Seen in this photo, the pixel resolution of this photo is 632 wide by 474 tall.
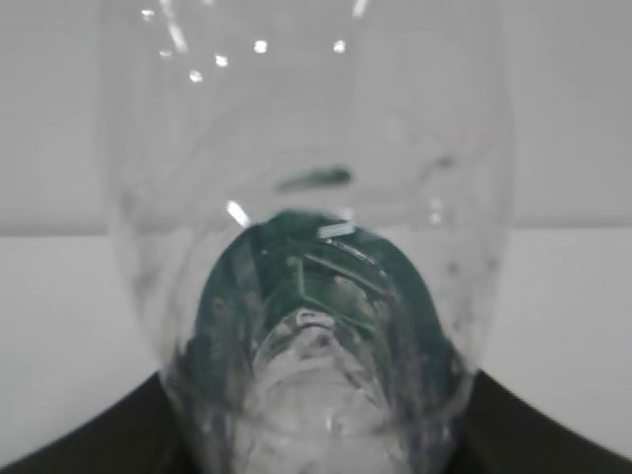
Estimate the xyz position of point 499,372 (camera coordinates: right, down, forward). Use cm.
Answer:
(12.3, 10.4, 33.2)

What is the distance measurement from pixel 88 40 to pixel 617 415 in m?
0.532

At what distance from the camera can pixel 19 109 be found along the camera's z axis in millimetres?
532

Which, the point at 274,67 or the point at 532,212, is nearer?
the point at 274,67

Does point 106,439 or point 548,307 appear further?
point 548,307

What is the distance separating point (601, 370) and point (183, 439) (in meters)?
0.337

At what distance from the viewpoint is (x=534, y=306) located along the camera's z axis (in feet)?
1.282

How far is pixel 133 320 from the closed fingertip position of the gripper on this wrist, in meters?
0.354

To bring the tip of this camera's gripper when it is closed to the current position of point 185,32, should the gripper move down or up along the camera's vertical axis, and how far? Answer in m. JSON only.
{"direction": "up", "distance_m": 0.165}

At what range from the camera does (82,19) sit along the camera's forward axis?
1.535 ft

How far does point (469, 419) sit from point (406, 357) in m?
0.029

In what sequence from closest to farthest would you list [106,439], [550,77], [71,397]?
1. [106,439]
2. [71,397]
3. [550,77]

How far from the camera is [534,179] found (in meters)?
0.483

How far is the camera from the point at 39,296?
48.3 cm

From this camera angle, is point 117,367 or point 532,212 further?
point 532,212

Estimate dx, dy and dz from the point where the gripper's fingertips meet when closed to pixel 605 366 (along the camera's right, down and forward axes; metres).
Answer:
(0.193, 0.073, 0.205)

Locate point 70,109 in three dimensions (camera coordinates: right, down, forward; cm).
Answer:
(-26.5, -11.8, 52.3)

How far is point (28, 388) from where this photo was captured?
0.366m

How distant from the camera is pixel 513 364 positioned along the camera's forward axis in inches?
13.28

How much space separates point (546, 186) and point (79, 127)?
49.4 cm

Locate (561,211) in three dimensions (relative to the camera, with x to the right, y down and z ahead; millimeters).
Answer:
(247, -8, 496)

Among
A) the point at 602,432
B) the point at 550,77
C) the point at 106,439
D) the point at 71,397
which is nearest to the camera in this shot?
the point at 106,439

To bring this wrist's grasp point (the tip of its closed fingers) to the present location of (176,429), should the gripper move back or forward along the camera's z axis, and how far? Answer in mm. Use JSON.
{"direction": "back", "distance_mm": 53}

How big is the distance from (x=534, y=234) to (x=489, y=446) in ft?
1.547

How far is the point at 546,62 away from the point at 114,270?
465 millimetres

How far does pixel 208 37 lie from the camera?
364 mm

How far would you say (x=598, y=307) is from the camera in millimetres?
382
